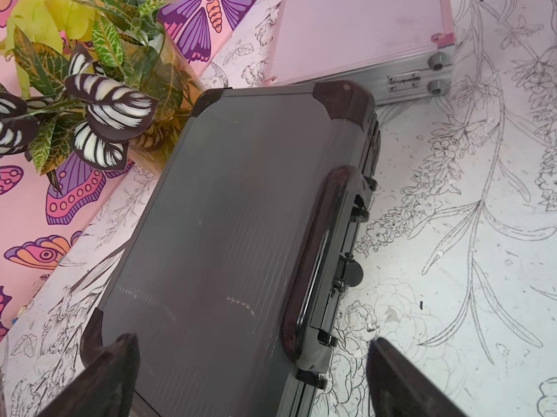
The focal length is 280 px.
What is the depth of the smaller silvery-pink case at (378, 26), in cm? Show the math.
Actual span ≈ 22.6 cm
Opposite edges: (275, 26), (453, 26)
Span in the image = 453 − 275 = 178 px
Depth = focal length × actual span / span in the image = 280 × 22.6 / 178 = 35.6 cm
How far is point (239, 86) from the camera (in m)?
0.50
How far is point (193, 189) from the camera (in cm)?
29.8
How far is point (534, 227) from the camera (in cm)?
23.5
